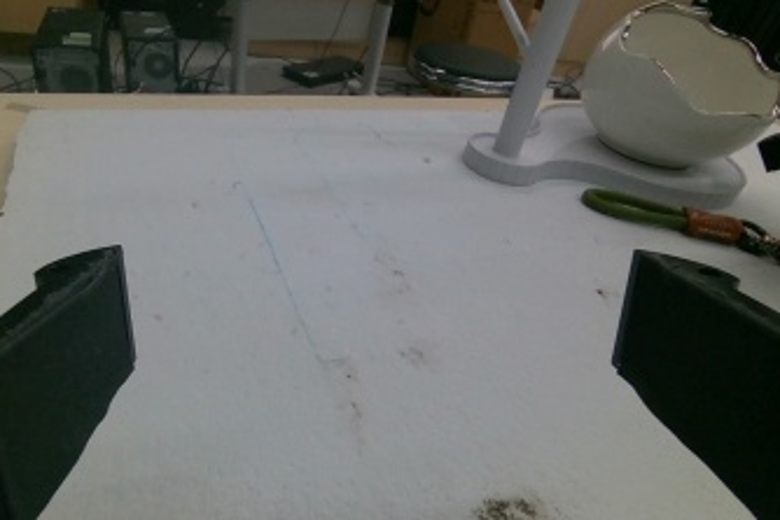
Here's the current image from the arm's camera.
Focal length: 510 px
Prompt: in the photo, does the orange tag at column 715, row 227 have to go down or up to get to the white egg-shaped bowl at column 671, row 106?
Response: up

Prompt: is the white egg-shaped bowl at column 671, row 106 too wide for a gripper opening of 20 cm?
Response: no

Prompt: Holding the camera still, in which sideways direction must the white egg-shaped bowl at column 671, row 106 be moved to be centred in the image?
Response: left

